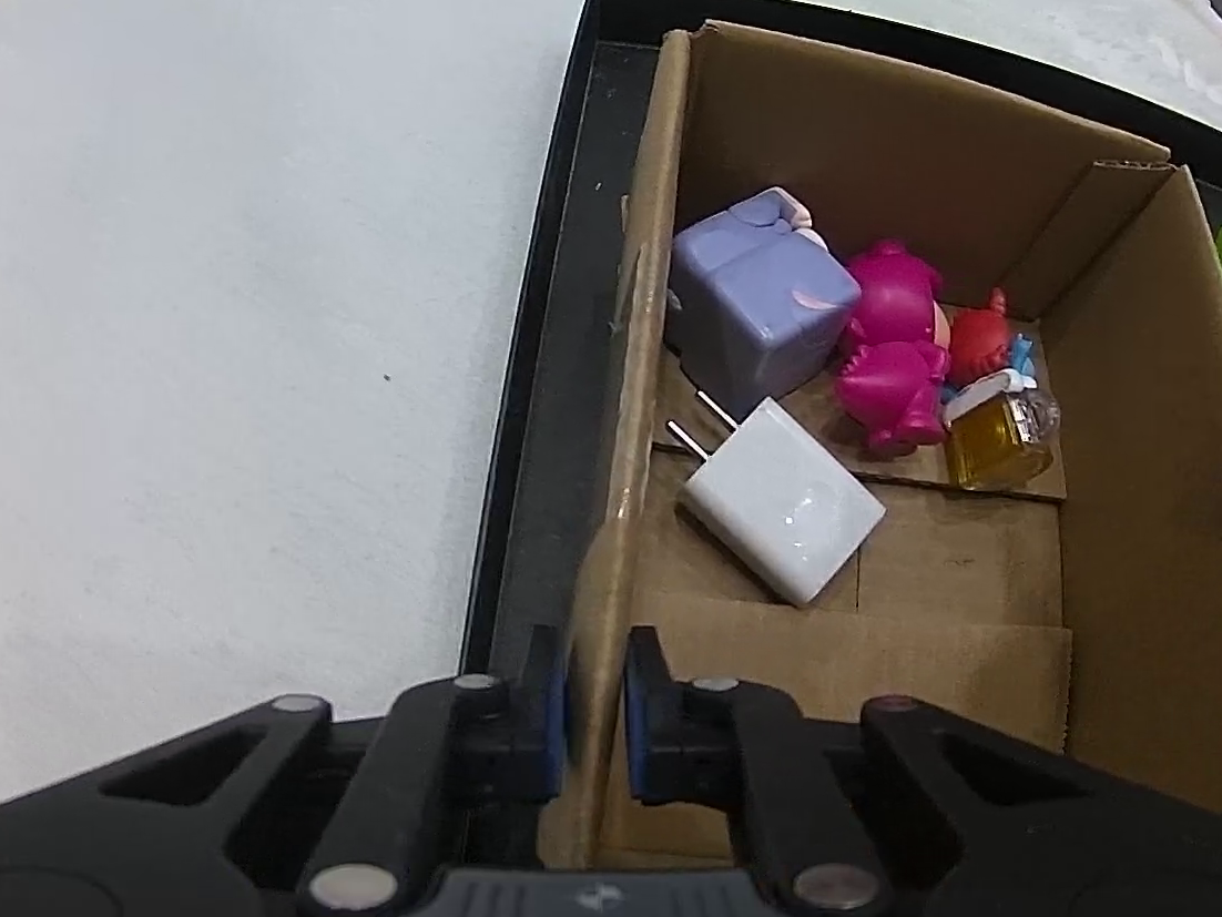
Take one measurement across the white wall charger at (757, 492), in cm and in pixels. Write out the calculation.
Actual size ≈ 3.6 cm
Edge pixels: (717, 535), (811, 436)
Apparent size = sqrt((811 - 717)^2 + (535 - 436)^2) = 137 px
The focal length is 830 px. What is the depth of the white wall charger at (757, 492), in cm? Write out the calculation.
Distance = focal length * actual size / apparent size = 830 * 3.6 / 137 = 21.8 cm
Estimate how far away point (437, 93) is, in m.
0.31
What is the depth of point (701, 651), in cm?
21.1
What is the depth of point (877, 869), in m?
0.06
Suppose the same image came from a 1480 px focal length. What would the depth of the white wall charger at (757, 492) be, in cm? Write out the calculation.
Distance = focal length * actual size / apparent size = 1480 * 3.6 / 137 = 38.9 cm
